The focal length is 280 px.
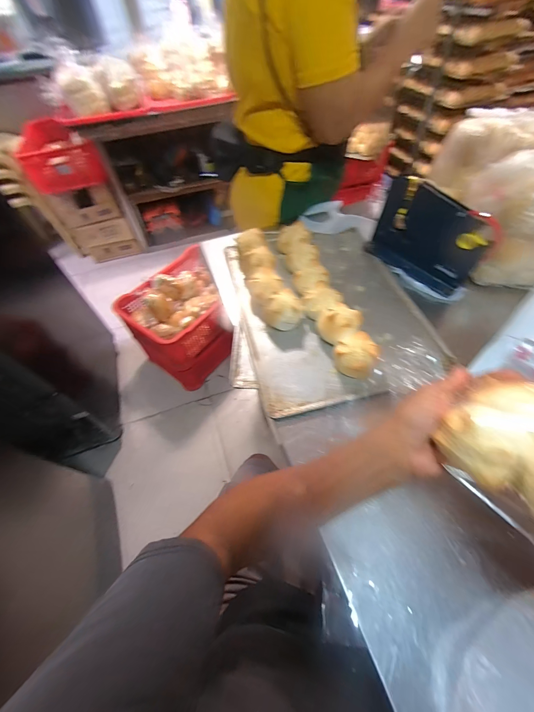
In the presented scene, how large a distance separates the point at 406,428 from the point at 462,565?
0.195 m

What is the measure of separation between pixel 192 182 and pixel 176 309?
36.08 inches

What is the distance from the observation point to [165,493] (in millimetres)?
996

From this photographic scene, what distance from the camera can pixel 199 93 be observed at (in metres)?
1.261

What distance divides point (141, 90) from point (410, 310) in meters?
1.593

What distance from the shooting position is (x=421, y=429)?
0.274 metres

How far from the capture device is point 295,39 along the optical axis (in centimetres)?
47.7

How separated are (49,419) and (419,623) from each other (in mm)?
1038

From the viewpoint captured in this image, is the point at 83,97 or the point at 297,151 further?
the point at 83,97

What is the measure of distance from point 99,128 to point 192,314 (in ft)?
3.351

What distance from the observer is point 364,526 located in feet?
1.156

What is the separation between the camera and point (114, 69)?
119.2 centimetres

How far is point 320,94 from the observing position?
532mm

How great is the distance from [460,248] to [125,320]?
3.667 feet

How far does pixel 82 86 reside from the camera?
115.3 cm

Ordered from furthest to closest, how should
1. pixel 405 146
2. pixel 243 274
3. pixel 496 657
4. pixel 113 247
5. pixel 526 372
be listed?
1. pixel 113 247
2. pixel 405 146
3. pixel 243 274
4. pixel 526 372
5. pixel 496 657

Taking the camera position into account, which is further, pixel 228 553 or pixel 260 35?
pixel 260 35

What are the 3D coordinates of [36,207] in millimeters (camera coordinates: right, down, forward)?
(-1320, -854, 1615)

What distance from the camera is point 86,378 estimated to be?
1.041 meters

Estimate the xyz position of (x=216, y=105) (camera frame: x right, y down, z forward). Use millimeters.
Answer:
(-241, -1192, 1338)

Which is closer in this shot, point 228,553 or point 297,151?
point 228,553

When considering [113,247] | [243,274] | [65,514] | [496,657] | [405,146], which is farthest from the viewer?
[113,247]

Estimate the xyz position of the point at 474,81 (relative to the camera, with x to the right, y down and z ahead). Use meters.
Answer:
(0.892, -1.180, 1.212)
